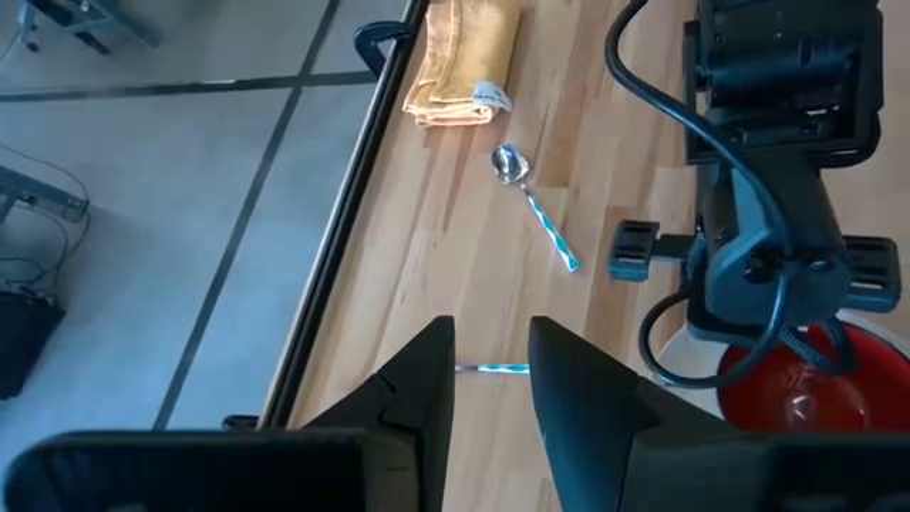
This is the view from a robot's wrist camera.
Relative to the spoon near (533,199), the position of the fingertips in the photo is lower.
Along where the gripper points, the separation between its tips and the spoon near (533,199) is 41.4cm.
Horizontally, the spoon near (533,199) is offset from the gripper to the right.
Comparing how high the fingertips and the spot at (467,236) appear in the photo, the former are lower.
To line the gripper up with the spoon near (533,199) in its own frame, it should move 7.3cm to the right and 5.8cm down.
